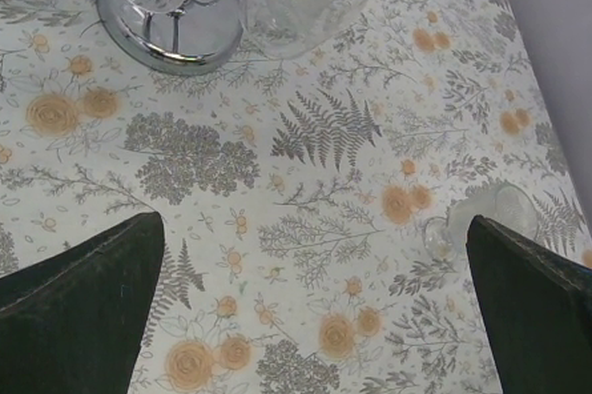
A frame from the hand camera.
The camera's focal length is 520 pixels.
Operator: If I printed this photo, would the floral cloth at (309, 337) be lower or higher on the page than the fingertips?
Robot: The floral cloth at (309, 337) is lower in the photo.
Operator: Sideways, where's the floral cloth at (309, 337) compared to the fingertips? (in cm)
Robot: Looks like 1.0 cm left.
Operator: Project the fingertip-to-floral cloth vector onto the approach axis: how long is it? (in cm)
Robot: Still 10.8 cm.
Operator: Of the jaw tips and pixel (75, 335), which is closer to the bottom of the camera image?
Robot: Pixel (75, 335) is nearer the bottom of the camera image than the jaw tips.
